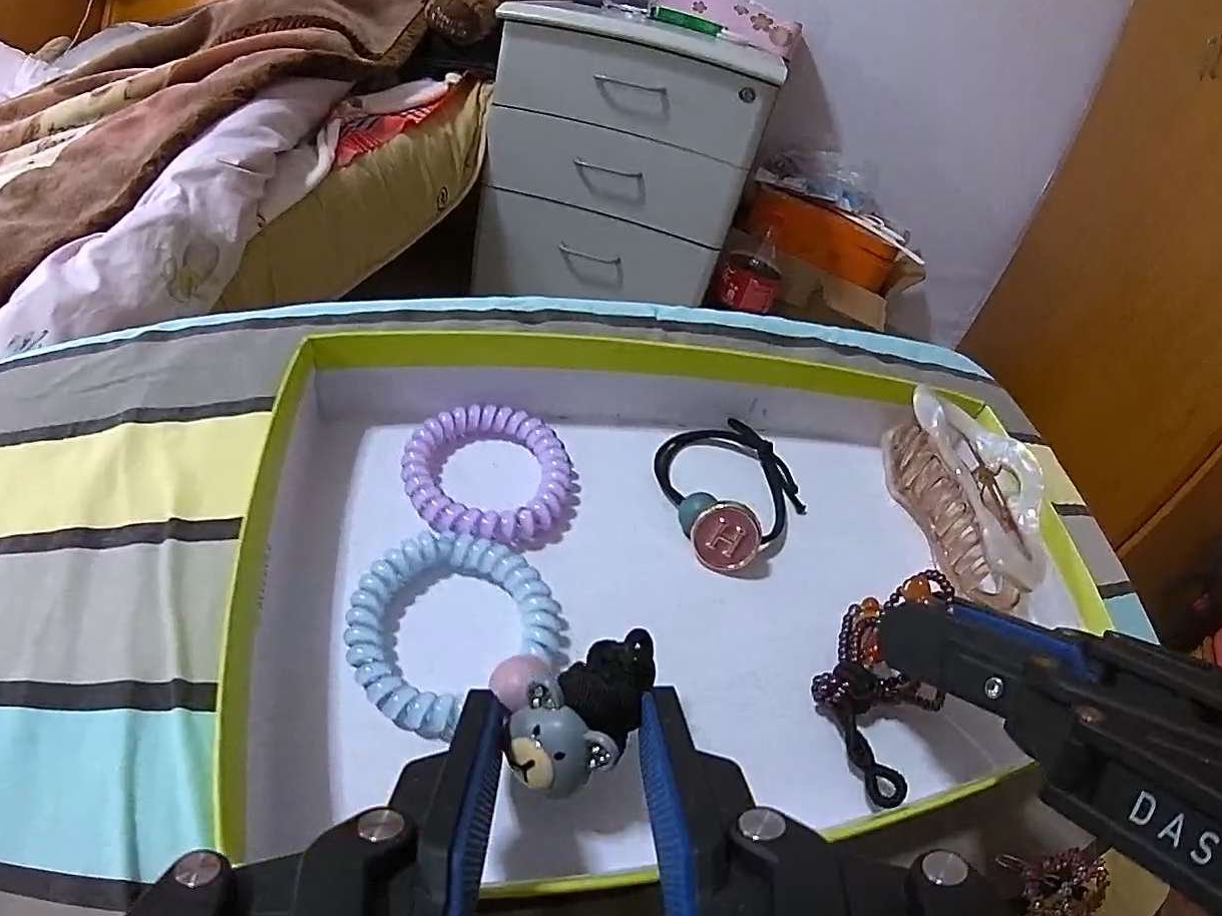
Suppose we store range-from-camera for the grey-blue bear-head charm at (x=556, y=752) and the round charm at (x=724, y=534). Which gets the minimum of the two ranges, the grey-blue bear-head charm at (x=556, y=752) or the round charm at (x=724, y=534)? Answer: The grey-blue bear-head charm.
Which of the grey-blue bear-head charm at (x=556, y=752) or the round charm at (x=724, y=534) could the wrist camera touch with a longer straight move? Answer: The round charm.
Suppose the image is a map with north at the bottom. Is the grey-blue bear-head charm at (x=556, y=752) north of the round charm at (x=724, y=534)? Answer: Yes.
Cropping away the upper part of the picture bit by bit, which of the round charm at (x=724, y=534) or the grey-blue bear-head charm at (x=556, y=752) is the last to remain? Answer: The grey-blue bear-head charm.
